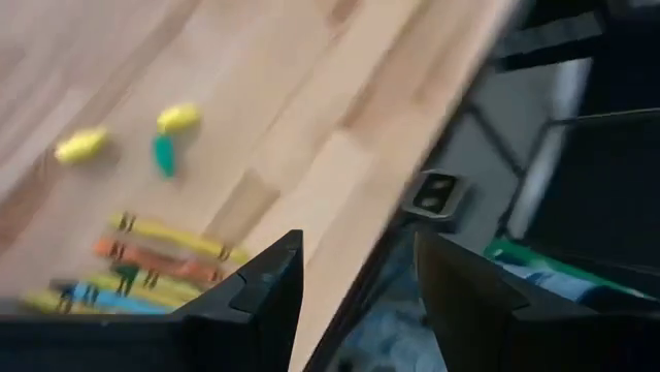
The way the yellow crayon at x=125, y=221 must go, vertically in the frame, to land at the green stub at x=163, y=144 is up.
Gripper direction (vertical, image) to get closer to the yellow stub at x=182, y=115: up.
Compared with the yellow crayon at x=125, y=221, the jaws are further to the right in the image.
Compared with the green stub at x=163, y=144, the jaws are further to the right in the image.
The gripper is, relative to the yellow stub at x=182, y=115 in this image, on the right.
